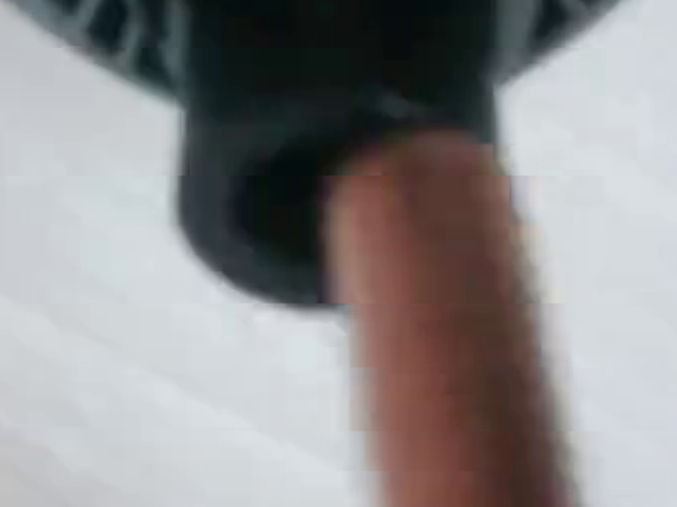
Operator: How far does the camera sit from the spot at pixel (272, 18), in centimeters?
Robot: 7.5 cm
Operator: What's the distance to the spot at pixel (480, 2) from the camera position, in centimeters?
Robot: 8.1 cm
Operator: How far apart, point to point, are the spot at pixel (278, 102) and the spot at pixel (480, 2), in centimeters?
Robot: 2.2 cm
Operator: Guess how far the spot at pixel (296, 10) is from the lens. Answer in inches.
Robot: 2.9 in
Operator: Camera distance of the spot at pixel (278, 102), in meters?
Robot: 0.072 m
